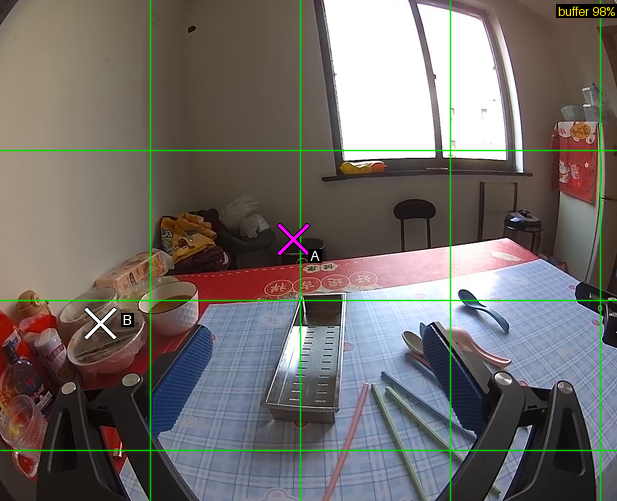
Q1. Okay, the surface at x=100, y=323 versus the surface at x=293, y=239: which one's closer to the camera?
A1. The surface at x=100, y=323.

